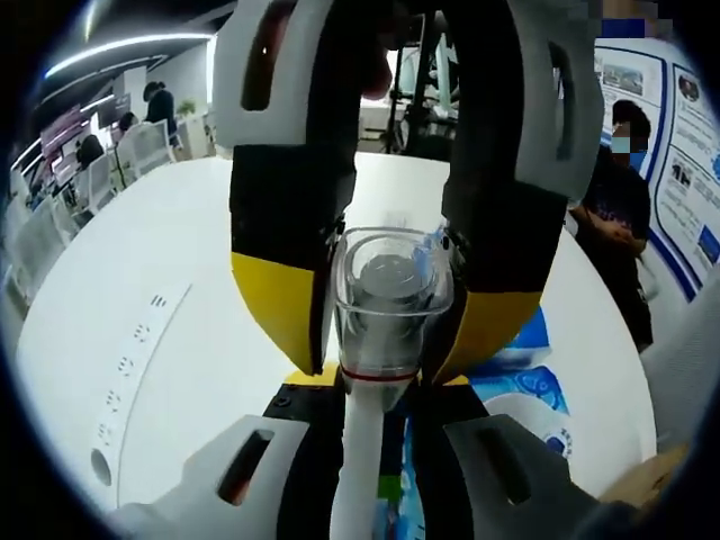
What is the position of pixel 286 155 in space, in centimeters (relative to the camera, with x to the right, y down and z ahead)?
(-1.5, -1.9, 3.8)

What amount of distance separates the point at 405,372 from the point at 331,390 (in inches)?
1.12

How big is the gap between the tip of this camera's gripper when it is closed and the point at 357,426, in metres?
0.058

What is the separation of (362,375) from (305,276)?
0.157 ft

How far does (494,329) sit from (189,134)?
3.975 m

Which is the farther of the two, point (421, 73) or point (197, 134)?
point (197, 134)

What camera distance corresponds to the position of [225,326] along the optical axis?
0.174 m

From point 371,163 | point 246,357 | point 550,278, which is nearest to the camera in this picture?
point 246,357

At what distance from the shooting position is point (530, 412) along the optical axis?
0.251 ft

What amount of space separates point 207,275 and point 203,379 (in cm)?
12.1

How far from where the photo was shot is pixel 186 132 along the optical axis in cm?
227.2

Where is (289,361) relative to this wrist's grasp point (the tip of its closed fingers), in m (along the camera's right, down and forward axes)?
(-0.058, 0.024, 0.036)

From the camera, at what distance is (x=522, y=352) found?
0.118 meters

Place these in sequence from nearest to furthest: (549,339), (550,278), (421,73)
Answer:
(549,339) < (550,278) < (421,73)

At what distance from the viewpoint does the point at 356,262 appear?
0.214ft

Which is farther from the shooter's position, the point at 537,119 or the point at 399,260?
the point at 399,260

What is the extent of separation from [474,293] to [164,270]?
1.045 feet

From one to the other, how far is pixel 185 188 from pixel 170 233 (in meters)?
0.189

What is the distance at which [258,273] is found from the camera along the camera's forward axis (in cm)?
4.9

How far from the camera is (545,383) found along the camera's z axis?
3.86 inches

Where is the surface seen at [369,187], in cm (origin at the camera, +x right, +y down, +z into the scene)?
(-0.1, -12.2, 38.1)

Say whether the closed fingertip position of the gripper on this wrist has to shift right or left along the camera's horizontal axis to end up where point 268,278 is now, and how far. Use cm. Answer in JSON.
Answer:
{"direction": "left", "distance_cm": 2.0}

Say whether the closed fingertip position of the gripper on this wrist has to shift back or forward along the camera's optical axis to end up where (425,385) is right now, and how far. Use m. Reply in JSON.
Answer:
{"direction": "back", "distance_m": 0.042}

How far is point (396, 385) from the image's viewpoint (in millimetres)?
80

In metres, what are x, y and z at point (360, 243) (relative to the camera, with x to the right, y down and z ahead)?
(-0.003, -0.005, 0.068)

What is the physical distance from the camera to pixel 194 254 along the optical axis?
0.775 ft

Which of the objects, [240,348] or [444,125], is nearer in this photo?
[240,348]
